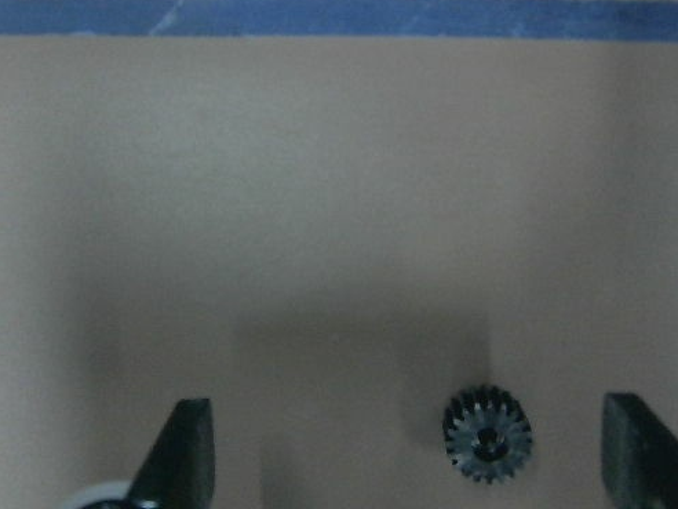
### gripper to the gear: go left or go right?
Right.

